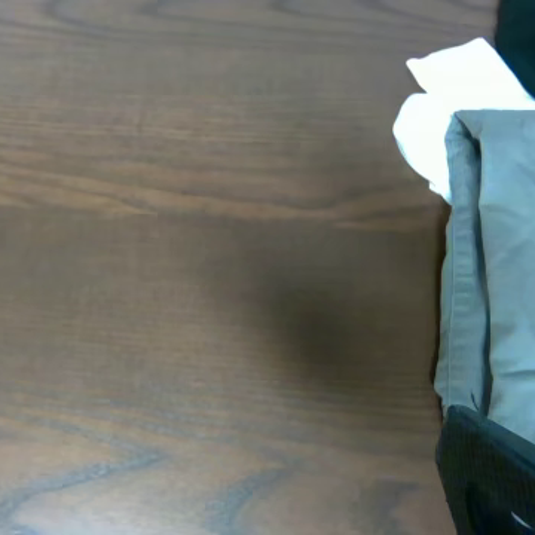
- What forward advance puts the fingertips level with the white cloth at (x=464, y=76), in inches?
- approximately 15.0 in
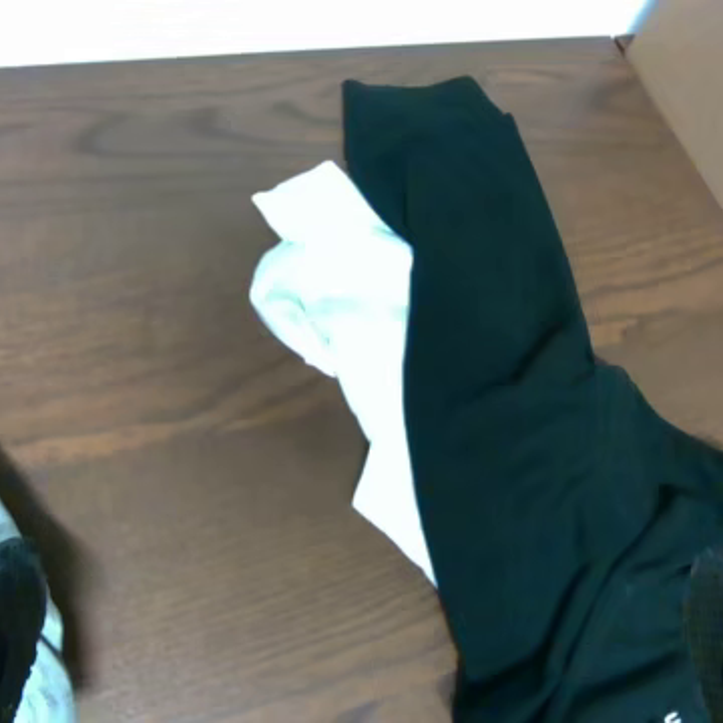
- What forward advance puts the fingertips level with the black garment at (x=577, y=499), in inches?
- approximately 9.8 in
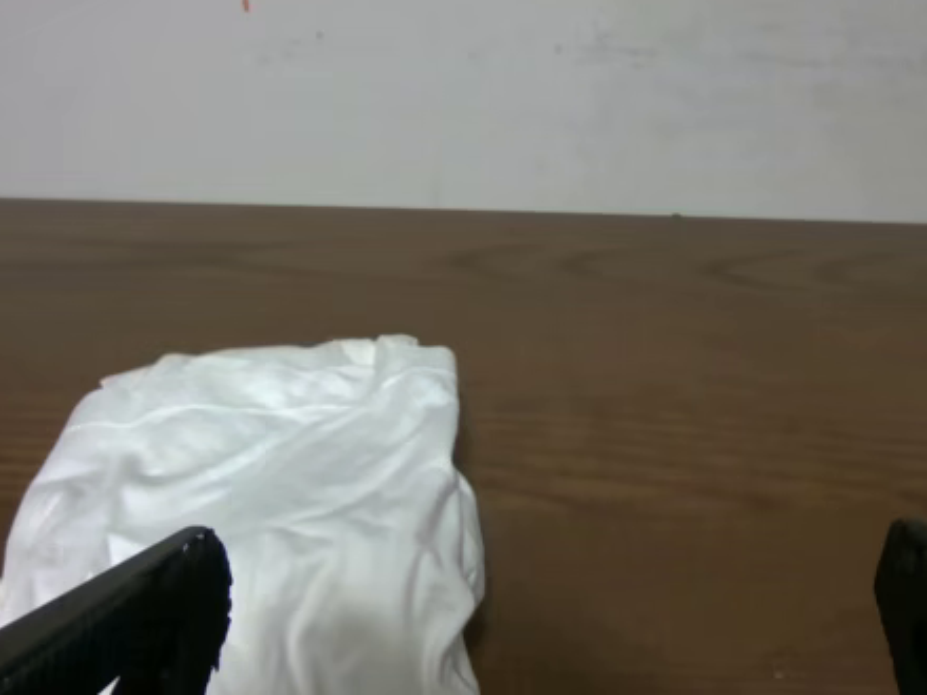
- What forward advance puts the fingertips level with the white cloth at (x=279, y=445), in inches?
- approximately 6.4 in
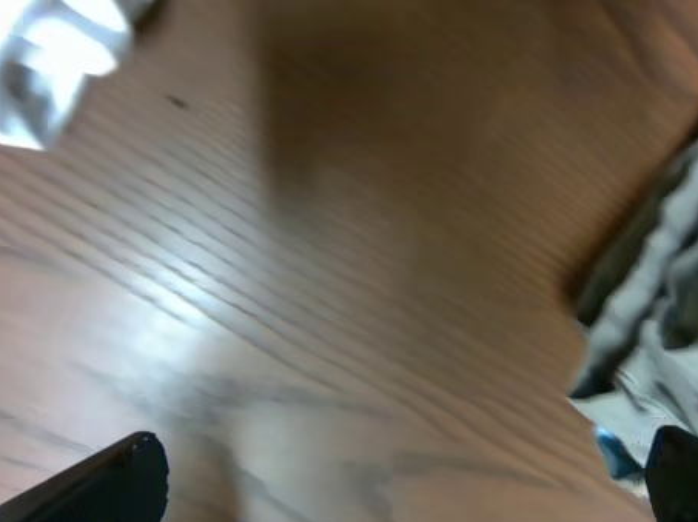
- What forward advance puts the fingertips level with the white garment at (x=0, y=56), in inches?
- approximately 2.8 in
